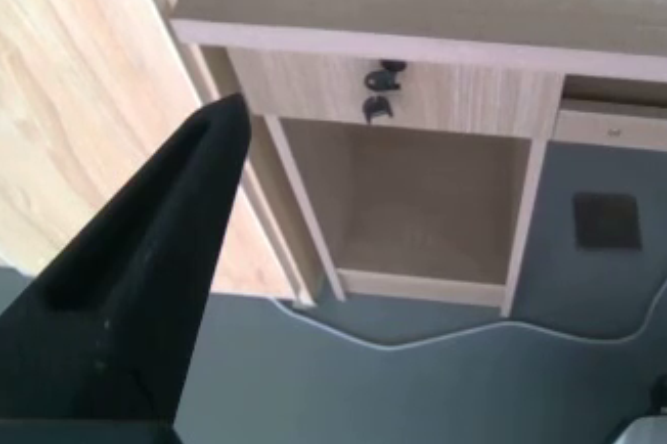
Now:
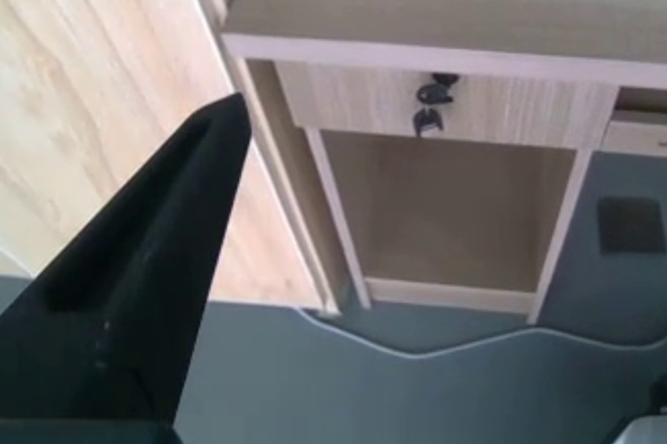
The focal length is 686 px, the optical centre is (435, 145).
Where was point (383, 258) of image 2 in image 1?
[354, 250]
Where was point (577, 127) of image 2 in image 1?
[527, 116]
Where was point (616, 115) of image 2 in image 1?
[565, 104]
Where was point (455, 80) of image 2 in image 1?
[402, 68]
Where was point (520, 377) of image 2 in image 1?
[492, 369]
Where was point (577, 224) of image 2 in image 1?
[554, 218]
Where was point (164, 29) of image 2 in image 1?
[115, 15]
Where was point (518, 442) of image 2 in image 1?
[488, 434]
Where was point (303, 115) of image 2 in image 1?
[260, 103]
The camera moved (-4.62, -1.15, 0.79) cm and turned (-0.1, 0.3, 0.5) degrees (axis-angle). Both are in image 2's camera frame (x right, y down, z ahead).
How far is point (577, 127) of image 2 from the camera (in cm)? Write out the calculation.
Same point in image 1: (527, 116)
Lens distortion: small
Without the rotation = (527, 116) rotated by (0.1, -0.3, -0.5) degrees = (523, 114)
Parallax in x = 523 − 577 = -54 px
Pixels from centre = 523 − 435 = 88 px
Depth = (focal length × move right − pixels from centre × move ahead) / parallax = (686 × (-4.62) − 88 × 0.79) / (-54) = (-3169.32 − 69.52) / (-54) = -3238.84 / (-54) = 60.0 cm
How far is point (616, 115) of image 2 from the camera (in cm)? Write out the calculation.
Same point in image 1: (565, 104)
Lens distortion: small
Without the rotation = (565, 104) rotated by (0.1, -0.3, -0.5) degrees = (561, 102)
Parallax in x = 561 − 616 = -55 px
Pixels from centre = 561 − 435 = 126 px
Depth = (focal length × move right − pixels from centre × move ahead) / parallax = (686 × (-4.62) − 126 × 0.79) / (-55) = (-3169.32 − 99.54) / (-55) = -3268.86 / (-55) = 59.4 cm
